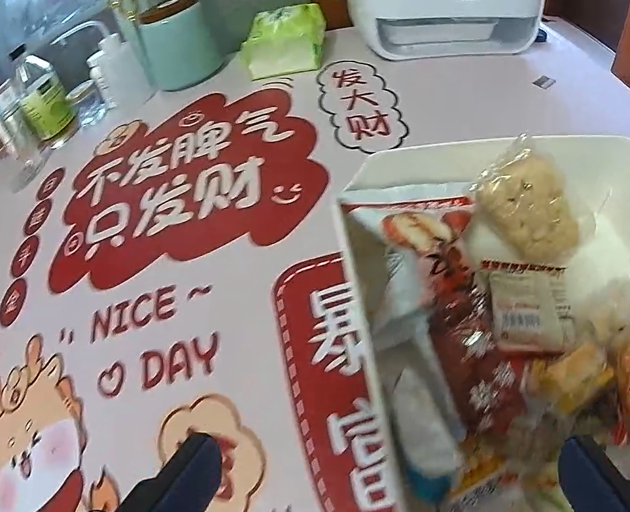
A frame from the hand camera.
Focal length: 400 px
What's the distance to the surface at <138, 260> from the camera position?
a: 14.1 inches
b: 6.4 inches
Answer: a
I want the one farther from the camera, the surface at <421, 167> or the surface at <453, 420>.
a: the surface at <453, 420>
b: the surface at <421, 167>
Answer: b
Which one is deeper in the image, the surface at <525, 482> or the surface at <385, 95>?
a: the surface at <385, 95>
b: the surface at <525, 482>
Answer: a
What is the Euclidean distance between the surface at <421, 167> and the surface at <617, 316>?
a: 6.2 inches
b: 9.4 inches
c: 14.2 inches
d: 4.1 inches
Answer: a
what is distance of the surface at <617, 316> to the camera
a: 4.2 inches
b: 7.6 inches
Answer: b
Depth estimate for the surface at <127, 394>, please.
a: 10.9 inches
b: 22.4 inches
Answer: a
